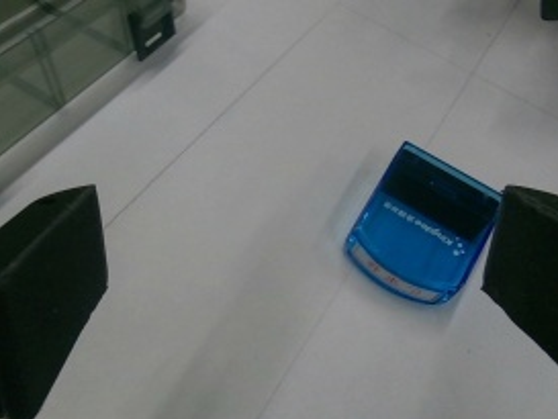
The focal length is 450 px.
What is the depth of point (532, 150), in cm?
23.6
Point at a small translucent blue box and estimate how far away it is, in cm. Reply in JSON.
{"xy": [422, 227], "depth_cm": 17.7}
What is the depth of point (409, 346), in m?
0.174
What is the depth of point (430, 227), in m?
0.177
